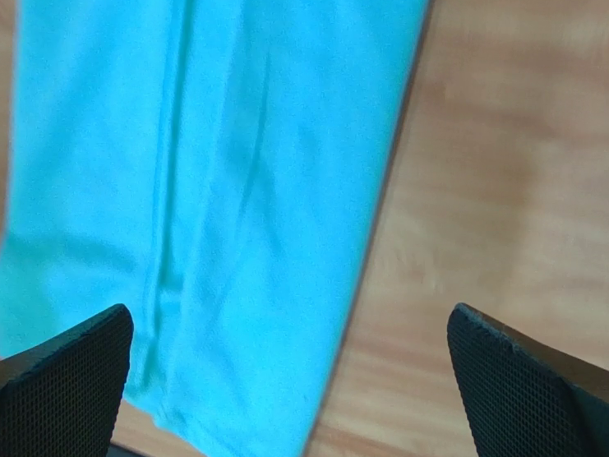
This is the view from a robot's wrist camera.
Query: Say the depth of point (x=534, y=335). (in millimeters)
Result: 257
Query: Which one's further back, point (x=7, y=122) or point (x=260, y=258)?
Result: point (x=7, y=122)
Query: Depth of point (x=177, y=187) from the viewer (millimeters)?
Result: 297
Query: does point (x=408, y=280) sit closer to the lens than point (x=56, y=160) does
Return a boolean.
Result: true
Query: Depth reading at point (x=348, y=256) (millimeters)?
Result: 277
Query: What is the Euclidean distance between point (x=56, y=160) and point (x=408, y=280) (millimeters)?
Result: 222
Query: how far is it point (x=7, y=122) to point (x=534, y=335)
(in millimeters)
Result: 334
